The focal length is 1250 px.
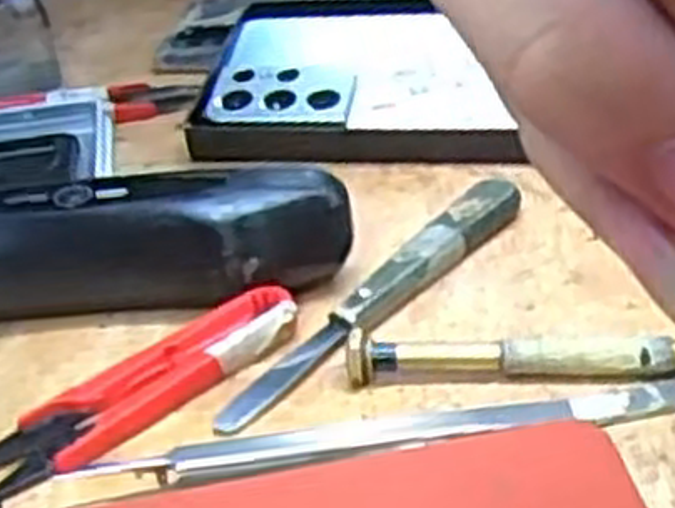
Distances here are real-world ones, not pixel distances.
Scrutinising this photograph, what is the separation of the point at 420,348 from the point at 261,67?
0.580ft

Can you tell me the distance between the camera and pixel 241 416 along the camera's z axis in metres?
0.333

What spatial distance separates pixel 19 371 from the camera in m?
0.359

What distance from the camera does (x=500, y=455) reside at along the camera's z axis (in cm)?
29.8

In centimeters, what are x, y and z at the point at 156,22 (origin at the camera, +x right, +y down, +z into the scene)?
(-8.4, -10.8, 58.2)

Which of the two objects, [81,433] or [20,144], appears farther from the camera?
[20,144]

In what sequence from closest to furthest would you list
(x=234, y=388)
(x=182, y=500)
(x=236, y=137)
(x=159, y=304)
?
1. (x=182, y=500)
2. (x=234, y=388)
3. (x=159, y=304)
4. (x=236, y=137)

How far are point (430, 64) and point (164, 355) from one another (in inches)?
6.89

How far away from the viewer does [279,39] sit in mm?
490

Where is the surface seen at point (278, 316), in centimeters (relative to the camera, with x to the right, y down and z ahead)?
(-1.7, 1.8, 35.2)

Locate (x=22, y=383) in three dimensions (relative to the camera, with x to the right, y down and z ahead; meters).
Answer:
(-0.089, 0.037, 0.355)

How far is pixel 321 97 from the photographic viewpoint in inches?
17.89

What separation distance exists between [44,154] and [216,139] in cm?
7.4

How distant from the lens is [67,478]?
0.313 meters

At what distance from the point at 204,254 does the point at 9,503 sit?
3.54 inches

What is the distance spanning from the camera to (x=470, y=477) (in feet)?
0.965

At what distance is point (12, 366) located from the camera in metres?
0.362

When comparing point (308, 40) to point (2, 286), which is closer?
point (2, 286)

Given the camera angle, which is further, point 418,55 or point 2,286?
point 418,55

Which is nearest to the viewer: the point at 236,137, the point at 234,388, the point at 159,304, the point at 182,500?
the point at 182,500

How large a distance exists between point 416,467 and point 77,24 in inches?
14.62

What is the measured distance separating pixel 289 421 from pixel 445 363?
0.146ft

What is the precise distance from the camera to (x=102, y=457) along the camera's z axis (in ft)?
1.054
